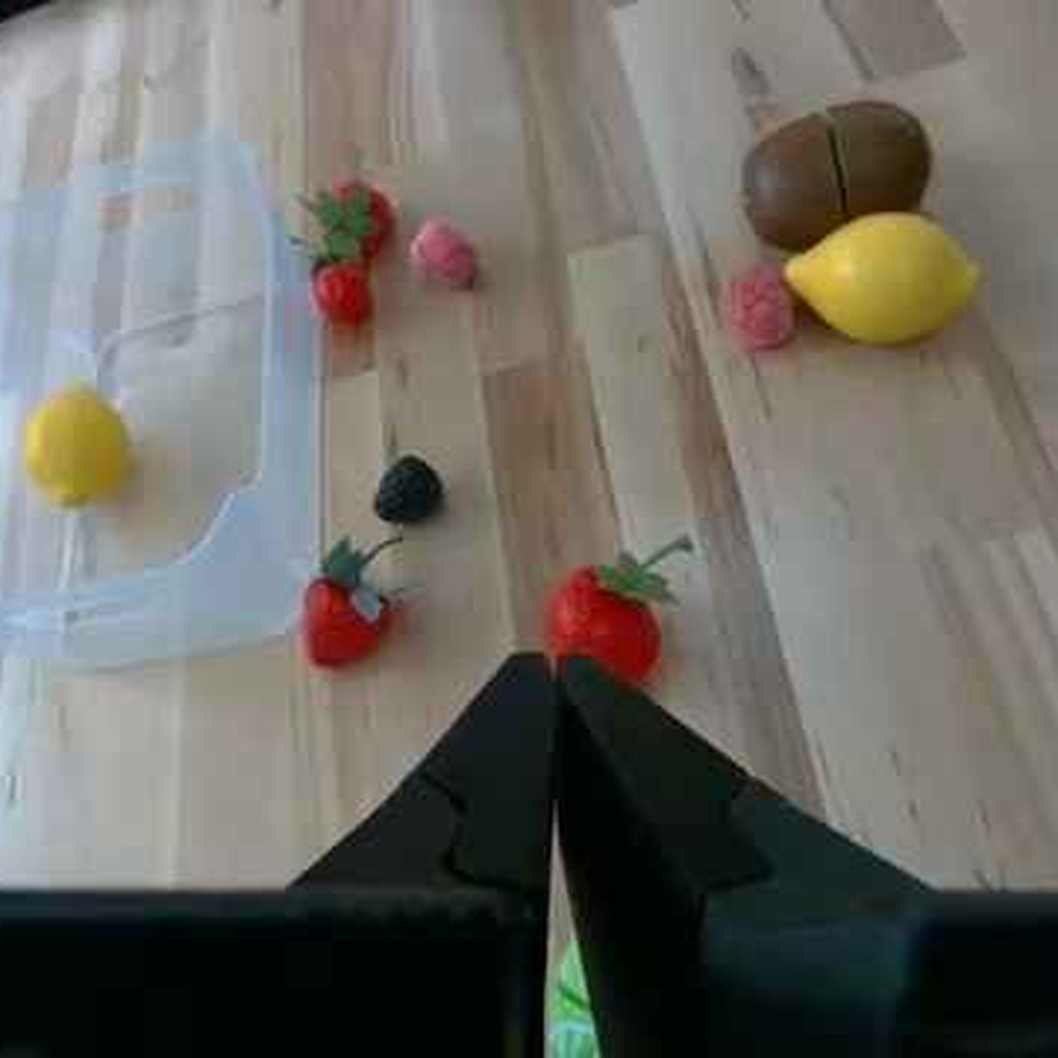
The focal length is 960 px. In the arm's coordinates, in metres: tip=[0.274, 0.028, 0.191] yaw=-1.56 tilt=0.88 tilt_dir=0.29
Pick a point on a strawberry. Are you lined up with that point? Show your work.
Strawberry: at (601, 621)
Going straight down, the gripper lands at: (729, 903)
Gap right in the image ≈ -0.027 m
Gap up in the image ≈ 0.079 m
Image right, in the arm's axes = (cos(yaw), sin(yaw)) = (cos(-1.56), sin(-1.56)) = (0.011, -1.000)
Image up, in the arm's axes = (-sin(yaw), cos(yaw)) = (1.000, 0.011)
Move = gap right * image right + gap up * image up = -0.027 * (0.011, -1.000) + 0.079 * (1.000, 0.011) = (0.079, 0.028) m
Goal = tip + move = (0.274, 0.028) + (0.079, 0.028) = (0.353, 0.056) m
Length of the move = sqrt(0.079^2 + 0.028^2) = 0.084 m
Lined up (within 0.02 m)? 0.084 >= 0.02, so no
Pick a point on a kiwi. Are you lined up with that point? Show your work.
Kiwi: at (836, 166)
Going straight down, the gripper lands at: (729, 903)
Gap right in the image ≈ 0.068 m
Gap up in the image ≈ 0.232 m
Image right, in the arm's axes = (cos(yaw), sin(yaw)) = (cos(-1.56), sin(-1.56)) = (0.011, -1.000)
Image up, in the arm's axes = (-sin(yaw), cos(yaw)) = (1.000, 0.011)
Move = gap right * image right + gap up * image up = 0.068 * (0.011, -1.000) + 0.232 * (1.000, 0.011) = (0.233, -0.065) m
Goal = tip + move = (0.274, 0.028) + (0.233, -0.065) = (0.507, -0.037) m
Length of the move = sqrt(0.233^2 + (-0.065)^2) = 0.242 m
Lined up (within 0.02 m)? 0.242 >= 0.02, so no
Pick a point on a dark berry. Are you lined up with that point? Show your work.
Dark berry: at (409, 495)
Going straight down, the gripper lands at: (729, 903)
Gap right in the image ≈ -0.096 m
Gap up in the image ≈ 0.142 m
Image right, in the arm's axes = (cos(yaw), sin(yaw)) = (cos(-1.56), sin(-1.56)) = (0.011, -1.000)
Image up, in the arm's axes = (-sin(yaw), cos(yaw)) = (1.000, 0.011)
Move = gap right * image right + gap up * image up = -0.096 * (0.011, -1.000) + 0.142 * (1.000, 0.011) = (0.141, 0.098) m
Goal = tip + move = (0.274, 0.028) + (0.141, 0.098) = (0.415, 0.126) m
Length of the move = sqrt(0.141^2 + 0.098^2) = 0.172 m
Lined up (within 0.02 m)? 0.172 >= 0.02, so no
